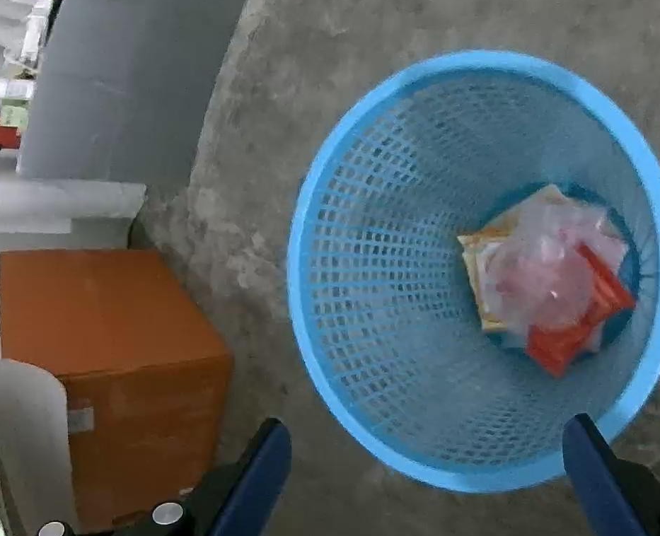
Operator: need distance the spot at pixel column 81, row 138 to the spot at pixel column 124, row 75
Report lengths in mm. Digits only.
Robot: 147
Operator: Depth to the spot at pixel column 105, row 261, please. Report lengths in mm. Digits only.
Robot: 838
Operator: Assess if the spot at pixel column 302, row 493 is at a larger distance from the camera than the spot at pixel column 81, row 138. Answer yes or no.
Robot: no
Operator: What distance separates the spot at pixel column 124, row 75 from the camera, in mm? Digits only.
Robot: 745
